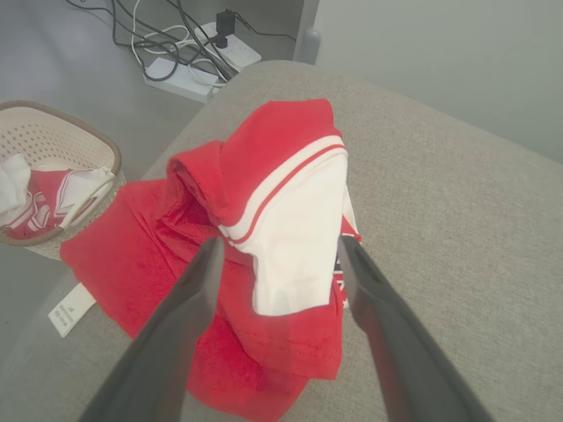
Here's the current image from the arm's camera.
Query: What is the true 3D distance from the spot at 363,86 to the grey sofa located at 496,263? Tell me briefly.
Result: ~25.5 cm
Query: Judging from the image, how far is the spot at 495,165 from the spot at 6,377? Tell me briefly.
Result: I'd say 46.5 cm.
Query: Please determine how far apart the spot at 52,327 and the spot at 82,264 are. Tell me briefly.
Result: About 4.8 cm apart.
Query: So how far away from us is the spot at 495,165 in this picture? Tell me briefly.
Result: Approximately 30.6 cm.
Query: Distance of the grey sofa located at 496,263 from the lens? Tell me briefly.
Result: Roughly 23.4 cm from the viewpoint.
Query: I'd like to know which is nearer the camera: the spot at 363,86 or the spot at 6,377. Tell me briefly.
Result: Closer: the spot at 6,377
